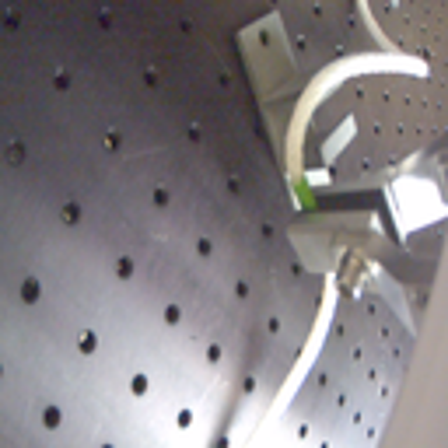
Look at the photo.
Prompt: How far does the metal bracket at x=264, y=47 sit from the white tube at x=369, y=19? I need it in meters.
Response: 0.101

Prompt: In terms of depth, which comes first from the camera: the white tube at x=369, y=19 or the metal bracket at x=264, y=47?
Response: metal bracket

